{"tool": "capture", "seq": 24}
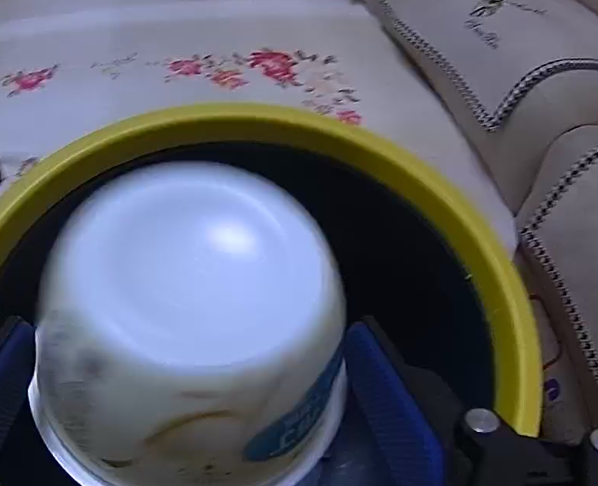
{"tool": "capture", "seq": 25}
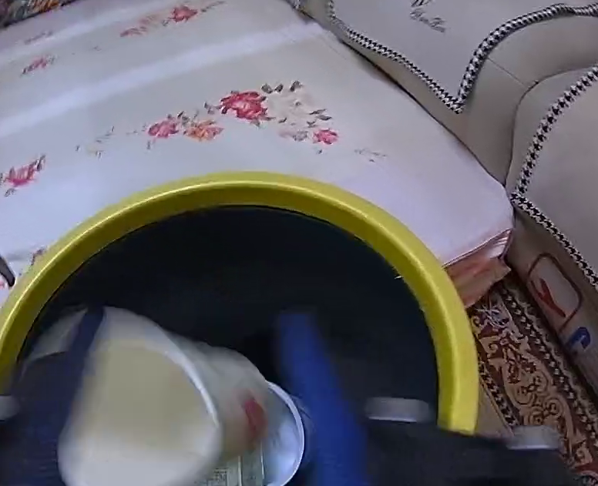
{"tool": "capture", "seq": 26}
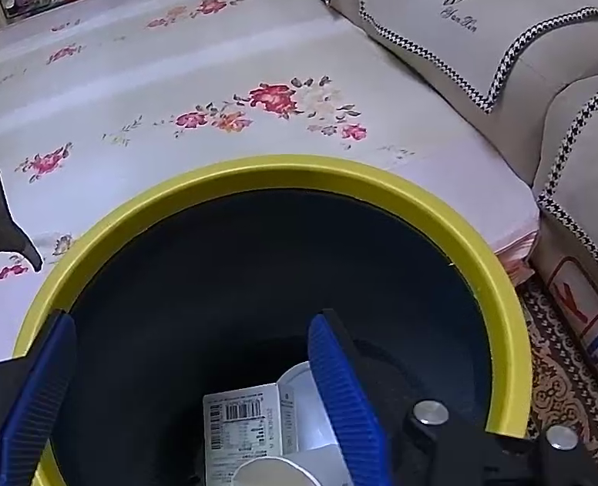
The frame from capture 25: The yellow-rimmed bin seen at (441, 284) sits 21.3 cm from the camera.
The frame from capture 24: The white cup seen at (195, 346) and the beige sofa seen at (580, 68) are 92.0 cm apart.
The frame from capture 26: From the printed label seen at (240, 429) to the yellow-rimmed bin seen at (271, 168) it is 20.6 cm.
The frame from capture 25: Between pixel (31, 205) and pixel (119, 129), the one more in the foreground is pixel (31, 205).
